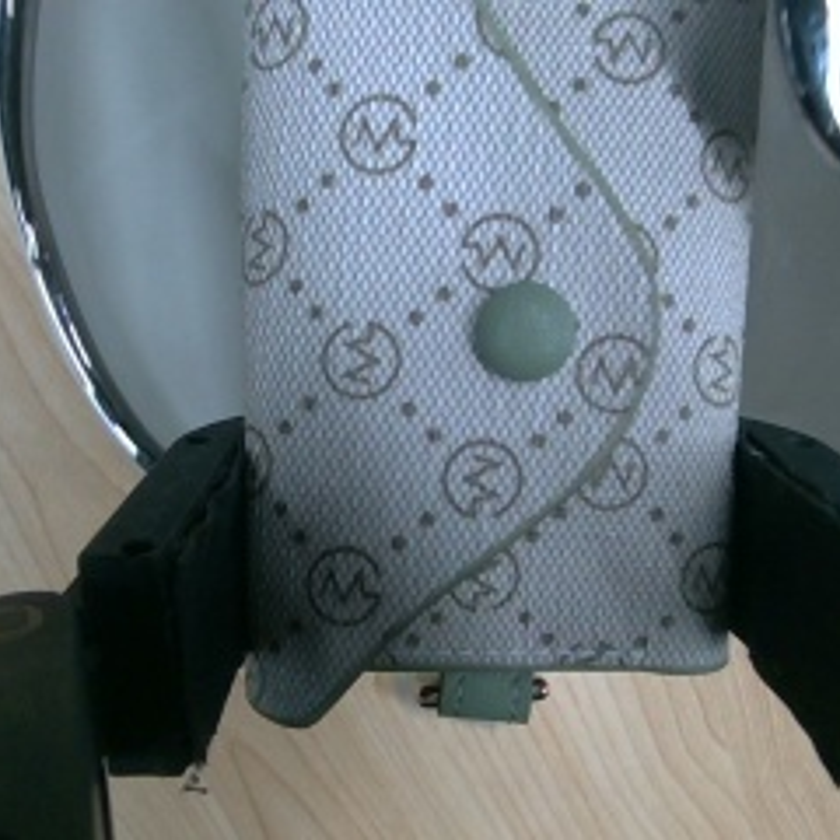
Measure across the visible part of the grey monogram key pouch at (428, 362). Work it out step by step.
True span ≈ 5.1 cm
Endpoints: (250, 362), (736, 362)
Span in pixels = 736 - 250 = 486 px
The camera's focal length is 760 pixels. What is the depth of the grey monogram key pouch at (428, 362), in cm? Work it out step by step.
Depth = focal length * true span / span in pixels = 760 * 5.1 / 486 = 8.0 cm
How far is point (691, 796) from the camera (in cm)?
25.6
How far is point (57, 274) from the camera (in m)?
0.103
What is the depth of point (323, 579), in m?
0.083
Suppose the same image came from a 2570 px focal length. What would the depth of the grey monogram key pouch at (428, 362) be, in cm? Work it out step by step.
Depth = focal length * true span / span in pixels = 2570 * 5.1 / 486 = 27.0 cm
